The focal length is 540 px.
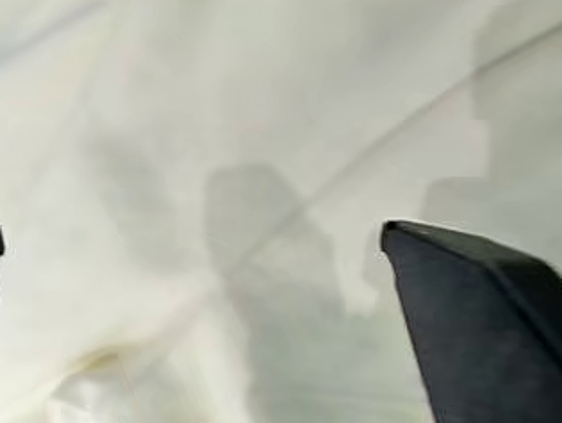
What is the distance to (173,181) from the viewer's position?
0.17 m

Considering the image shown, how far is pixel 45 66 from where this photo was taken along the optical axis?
21.7cm

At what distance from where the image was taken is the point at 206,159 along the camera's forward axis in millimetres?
170

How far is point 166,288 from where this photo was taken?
161mm

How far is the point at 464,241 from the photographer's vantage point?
0.09m

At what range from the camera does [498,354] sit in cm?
6.8

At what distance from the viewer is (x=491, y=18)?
148 mm

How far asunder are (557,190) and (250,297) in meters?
0.08

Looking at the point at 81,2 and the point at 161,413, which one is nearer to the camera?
the point at 161,413

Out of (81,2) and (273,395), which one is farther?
(81,2)

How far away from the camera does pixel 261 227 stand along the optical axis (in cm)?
15.8

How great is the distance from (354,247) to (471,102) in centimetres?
4.8

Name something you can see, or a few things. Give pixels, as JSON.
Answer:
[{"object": "T-shirt", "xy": [322, 81]}]

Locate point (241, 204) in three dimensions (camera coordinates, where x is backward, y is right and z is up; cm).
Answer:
(-16.2, -1.2, 0.2)

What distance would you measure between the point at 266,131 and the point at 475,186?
0.06m

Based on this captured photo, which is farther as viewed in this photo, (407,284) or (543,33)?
(543,33)

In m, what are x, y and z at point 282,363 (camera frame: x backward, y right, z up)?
(-0.146, 0.000, -0.041)

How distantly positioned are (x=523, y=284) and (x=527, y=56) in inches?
3.69
